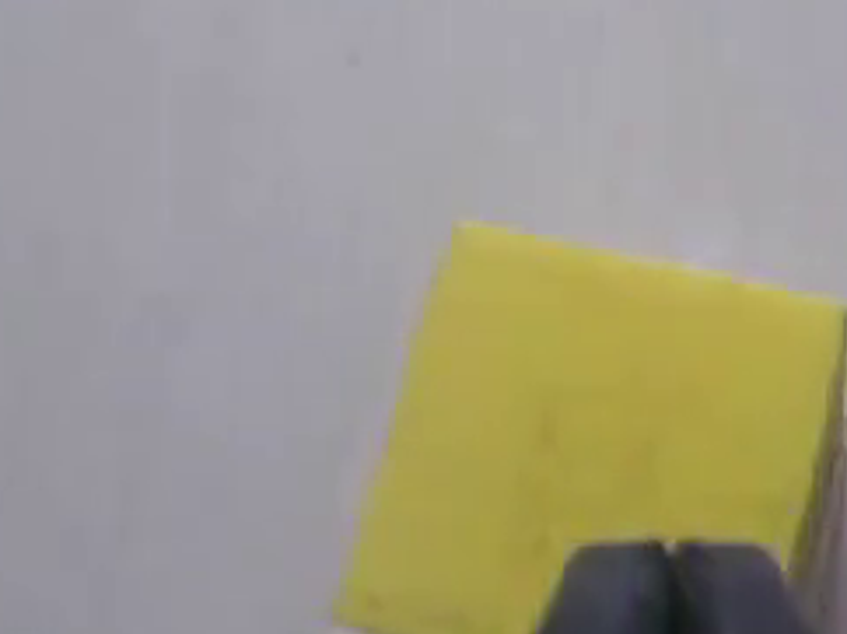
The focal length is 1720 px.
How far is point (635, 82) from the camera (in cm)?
40.8
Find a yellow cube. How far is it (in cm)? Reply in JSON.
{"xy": [593, 394], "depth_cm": 23.9}
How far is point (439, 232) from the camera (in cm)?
39.9
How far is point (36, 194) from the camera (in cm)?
40.9
